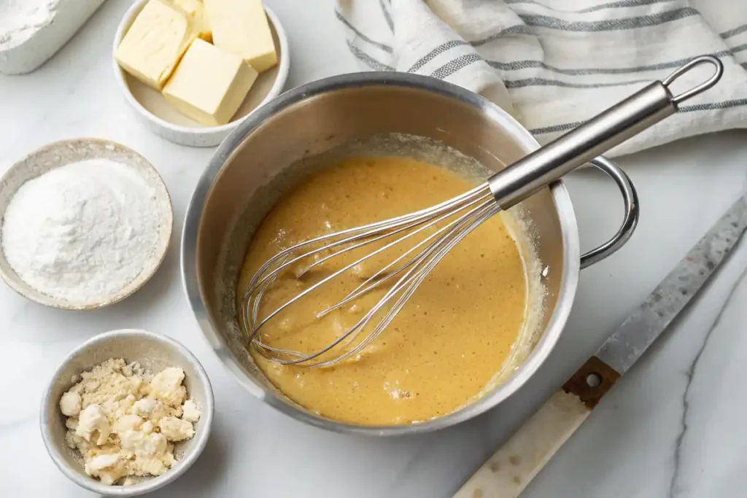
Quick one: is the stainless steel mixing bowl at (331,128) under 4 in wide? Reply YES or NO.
NO
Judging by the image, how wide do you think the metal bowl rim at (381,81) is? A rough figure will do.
7 in
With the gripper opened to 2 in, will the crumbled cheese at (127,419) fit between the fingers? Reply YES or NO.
NO
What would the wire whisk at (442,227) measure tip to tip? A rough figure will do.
11 in
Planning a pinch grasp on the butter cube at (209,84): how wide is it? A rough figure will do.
2 in
